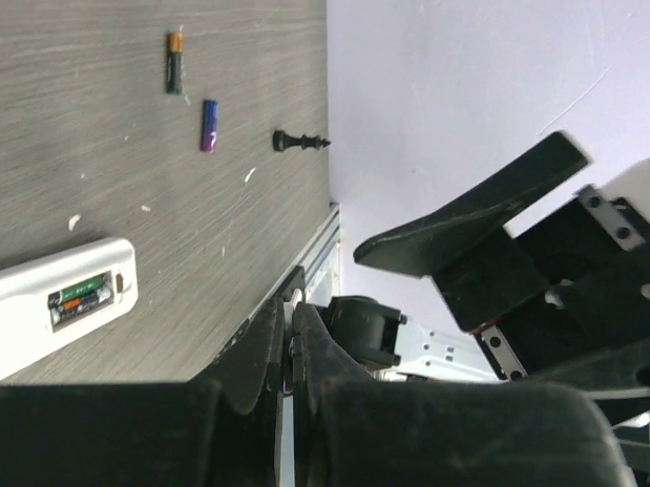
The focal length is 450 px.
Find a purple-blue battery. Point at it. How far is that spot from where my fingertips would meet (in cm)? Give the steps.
Where the fingertips would meet: at (284, 309), depth ≈ 14.9 cm
Purple-blue battery: at (209, 126), depth ≈ 37.4 cm
Ahead = object depth − fingertip depth = 37.4 − 14.9 = 22.5 cm
Right of the fingertips ≈ -6.7 cm
Down from the fingertips ≈ -12.3 cm
Distance = √(ahead² + right² + down²) = √(22.5² + (-6.7)² + (-12.3)²) = 26.5 cm
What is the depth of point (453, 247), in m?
0.238
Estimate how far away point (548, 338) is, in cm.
22.2
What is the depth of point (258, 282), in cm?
52.9
